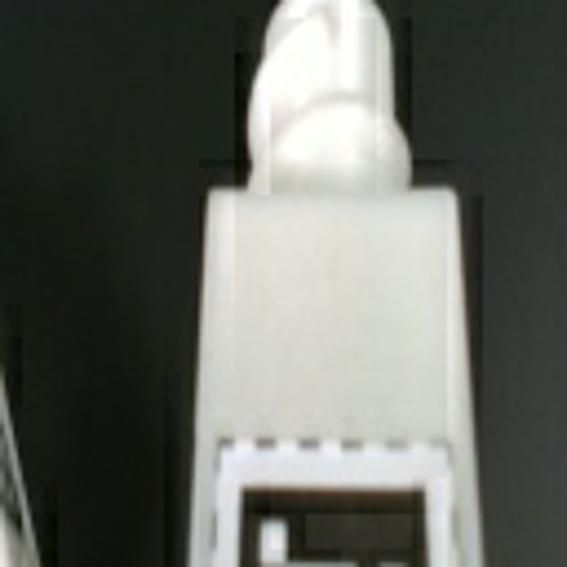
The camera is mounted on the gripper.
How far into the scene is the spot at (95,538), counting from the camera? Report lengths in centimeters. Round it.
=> I'd say 16 cm.
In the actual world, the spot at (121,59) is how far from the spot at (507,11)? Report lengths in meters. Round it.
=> Best guess: 0.11 m.
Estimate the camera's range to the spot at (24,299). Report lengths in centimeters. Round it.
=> It's about 18 cm away.
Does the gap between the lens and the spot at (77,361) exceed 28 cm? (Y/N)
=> N
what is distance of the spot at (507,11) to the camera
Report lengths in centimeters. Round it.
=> 20 cm.
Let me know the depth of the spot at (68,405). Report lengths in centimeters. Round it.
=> Estimated at 17 cm.
